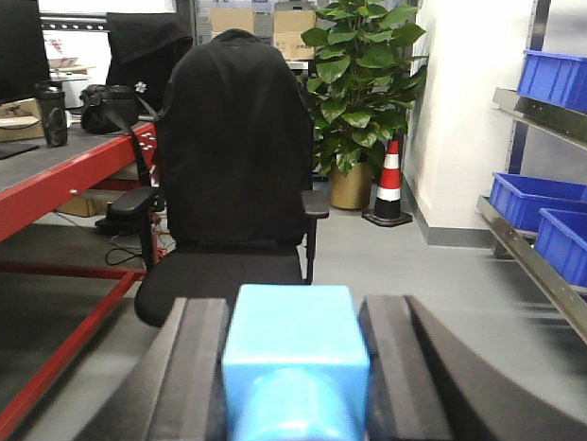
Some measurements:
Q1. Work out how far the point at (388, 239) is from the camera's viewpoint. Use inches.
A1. It's 105.3 in away.

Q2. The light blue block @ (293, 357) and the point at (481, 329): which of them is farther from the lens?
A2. That's the point at (481, 329).

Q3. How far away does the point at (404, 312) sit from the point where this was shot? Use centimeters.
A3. Maybe 9.9 cm.

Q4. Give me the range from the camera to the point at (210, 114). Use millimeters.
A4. That's 1511 mm.

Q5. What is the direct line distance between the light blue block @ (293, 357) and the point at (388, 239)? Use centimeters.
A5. 264.4 cm

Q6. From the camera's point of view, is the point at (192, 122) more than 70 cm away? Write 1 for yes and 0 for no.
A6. 1

